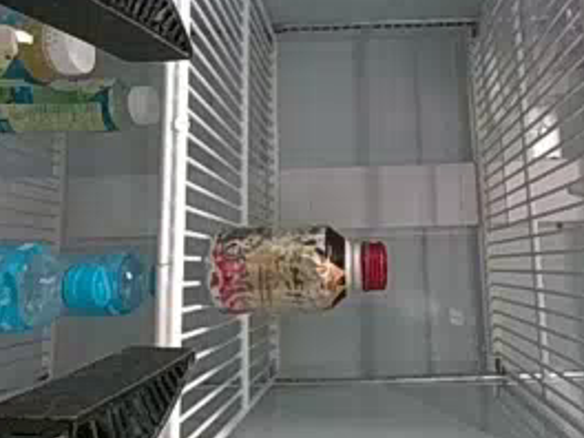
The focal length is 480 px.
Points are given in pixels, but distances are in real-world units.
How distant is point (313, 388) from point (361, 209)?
229 millimetres

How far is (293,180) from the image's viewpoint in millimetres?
646

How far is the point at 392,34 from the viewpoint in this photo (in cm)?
64.4

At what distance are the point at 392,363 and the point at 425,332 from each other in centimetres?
5.8

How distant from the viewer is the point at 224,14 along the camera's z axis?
0.444 meters

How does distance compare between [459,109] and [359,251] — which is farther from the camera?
[459,109]

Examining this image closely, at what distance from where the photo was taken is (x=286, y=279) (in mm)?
349

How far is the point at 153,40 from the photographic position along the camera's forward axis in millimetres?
161

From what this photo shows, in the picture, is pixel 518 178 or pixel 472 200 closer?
pixel 518 178

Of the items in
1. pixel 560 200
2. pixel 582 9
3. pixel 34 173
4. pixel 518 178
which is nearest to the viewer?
pixel 582 9

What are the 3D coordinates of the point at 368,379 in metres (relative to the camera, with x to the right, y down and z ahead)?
(0.096, 0.198, 0.594)

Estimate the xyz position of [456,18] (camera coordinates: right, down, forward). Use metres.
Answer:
(0.217, -0.265, 0.599)

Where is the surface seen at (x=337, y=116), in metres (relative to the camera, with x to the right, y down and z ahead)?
(0.064, -0.142, 0.656)

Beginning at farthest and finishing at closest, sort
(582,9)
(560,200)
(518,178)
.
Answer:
(560,200) > (518,178) > (582,9)

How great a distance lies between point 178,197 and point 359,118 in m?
0.395

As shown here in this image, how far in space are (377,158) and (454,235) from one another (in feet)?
0.485

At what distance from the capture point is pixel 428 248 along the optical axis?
0.617m

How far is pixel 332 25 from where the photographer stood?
0.633 m

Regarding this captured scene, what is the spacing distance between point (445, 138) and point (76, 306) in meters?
0.480

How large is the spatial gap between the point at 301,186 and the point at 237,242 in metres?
0.294

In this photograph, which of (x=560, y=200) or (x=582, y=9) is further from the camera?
(x=560, y=200)

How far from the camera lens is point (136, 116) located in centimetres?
51.5

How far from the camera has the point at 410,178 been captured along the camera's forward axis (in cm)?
62.2
